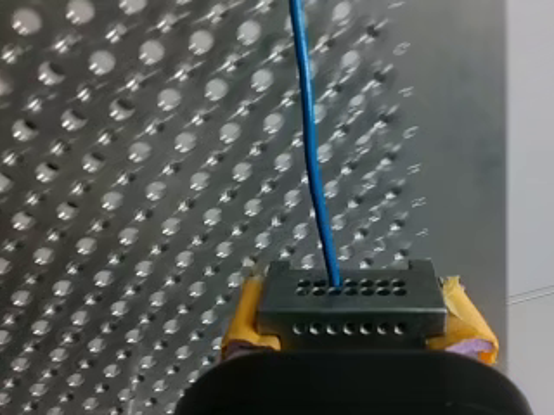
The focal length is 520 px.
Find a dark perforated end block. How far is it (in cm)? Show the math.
Pixel: (383, 312)
Opposite edges: (260, 305), (444, 305)
Span in pixels = 444 − 260 = 184 px
Physical span ≈ 4.0 cm
Depth = focal length × physical span / span in pixels = 520 × 4.0 / 184 = 11.3 cm
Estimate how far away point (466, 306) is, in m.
0.122
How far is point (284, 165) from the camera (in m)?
0.248
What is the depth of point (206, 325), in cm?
28.7
